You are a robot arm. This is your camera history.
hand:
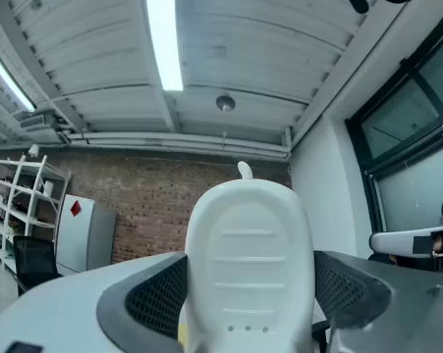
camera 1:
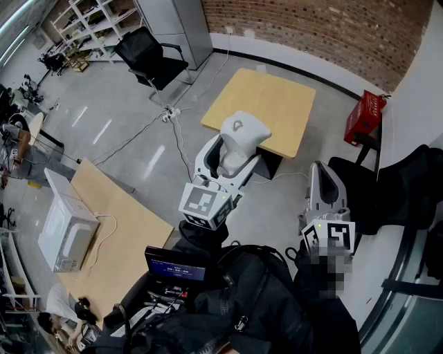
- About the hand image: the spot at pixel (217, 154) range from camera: 2.30 m.
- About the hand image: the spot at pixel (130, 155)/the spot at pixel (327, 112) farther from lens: The spot at pixel (130, 155).
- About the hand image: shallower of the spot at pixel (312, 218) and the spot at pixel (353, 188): The spot at pixel (353, 188).
